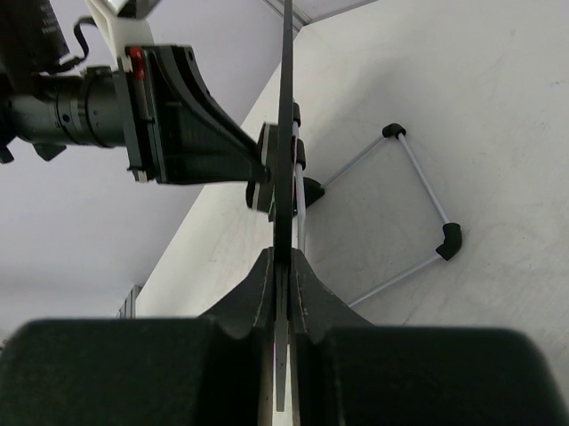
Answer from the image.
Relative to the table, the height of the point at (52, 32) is twenty-seven centimetres.
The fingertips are thirteen centimetres off the table.
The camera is twenty-one centimetres above the table.
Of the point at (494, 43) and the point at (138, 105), the point at (138, 105) is higher.
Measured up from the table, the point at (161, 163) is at seventeen centimetres.
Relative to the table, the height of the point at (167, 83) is nineteen centimetres.
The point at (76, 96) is twenty-four centimetres above the table.
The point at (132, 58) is twenty-two centimetres above the table.
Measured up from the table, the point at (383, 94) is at zero centimetres.
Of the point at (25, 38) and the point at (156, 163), the point at (156, 163) is lower.
